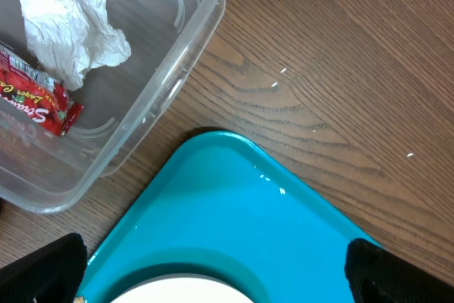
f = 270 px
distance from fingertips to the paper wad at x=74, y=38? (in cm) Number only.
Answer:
16.5
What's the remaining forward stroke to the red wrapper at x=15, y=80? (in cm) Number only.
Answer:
12.1
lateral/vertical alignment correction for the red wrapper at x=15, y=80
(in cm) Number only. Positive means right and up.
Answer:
-14.0, 3.4
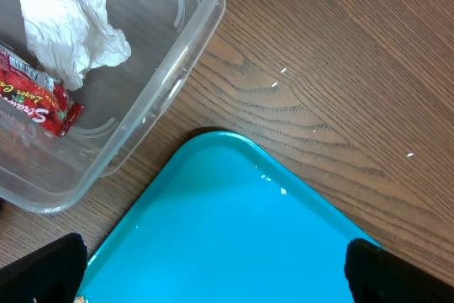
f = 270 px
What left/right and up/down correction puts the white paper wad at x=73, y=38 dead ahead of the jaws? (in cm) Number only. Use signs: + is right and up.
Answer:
-9.3, 6.1
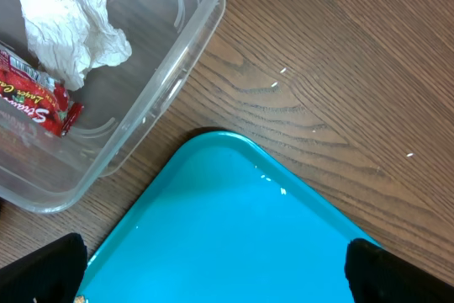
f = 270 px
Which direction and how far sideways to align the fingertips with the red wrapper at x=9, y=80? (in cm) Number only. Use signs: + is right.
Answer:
-14.4
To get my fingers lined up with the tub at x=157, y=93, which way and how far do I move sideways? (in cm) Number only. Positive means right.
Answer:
-2.9
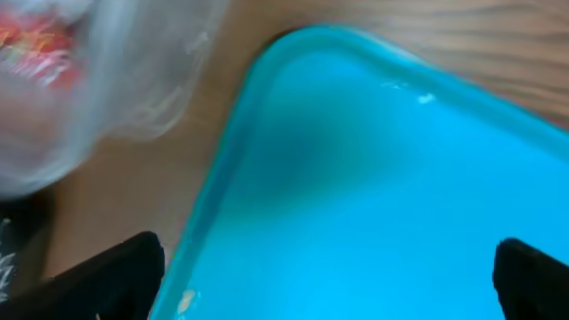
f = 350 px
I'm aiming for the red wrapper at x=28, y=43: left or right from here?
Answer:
left
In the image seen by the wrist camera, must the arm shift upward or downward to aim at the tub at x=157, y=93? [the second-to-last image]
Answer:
up
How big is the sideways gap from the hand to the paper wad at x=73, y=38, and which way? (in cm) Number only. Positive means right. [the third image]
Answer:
-9.3
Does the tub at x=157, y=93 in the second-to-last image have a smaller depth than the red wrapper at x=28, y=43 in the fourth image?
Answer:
yes
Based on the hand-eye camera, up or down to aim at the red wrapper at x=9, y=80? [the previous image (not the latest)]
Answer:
up
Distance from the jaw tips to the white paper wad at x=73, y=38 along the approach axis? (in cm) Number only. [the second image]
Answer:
12.1
